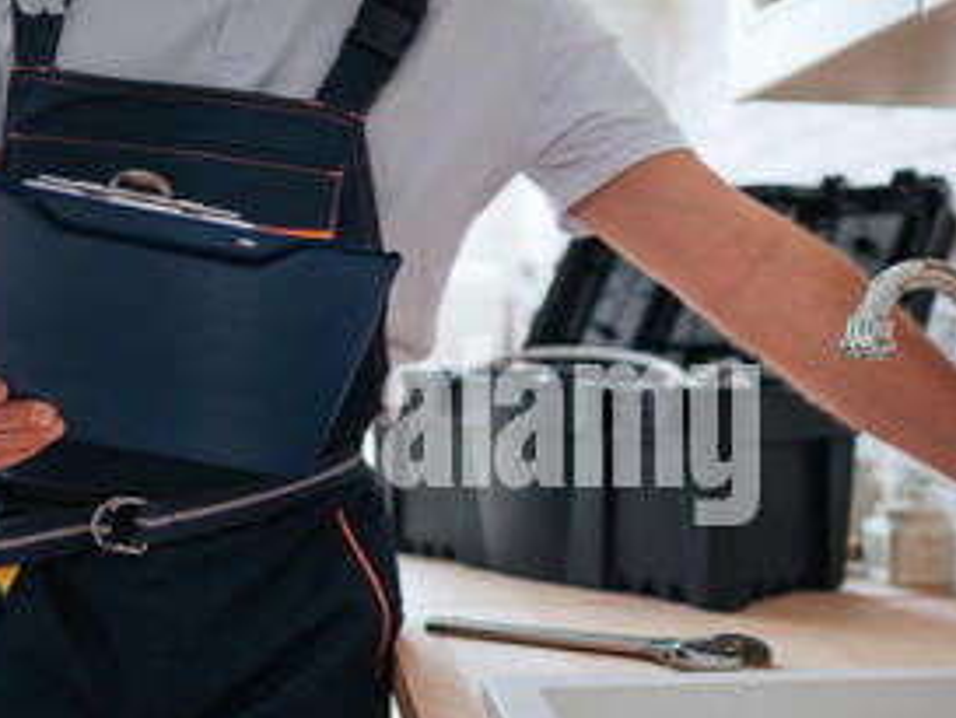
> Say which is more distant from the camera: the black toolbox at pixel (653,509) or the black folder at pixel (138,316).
the black toolbox
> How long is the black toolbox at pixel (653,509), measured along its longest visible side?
about 0.56 m
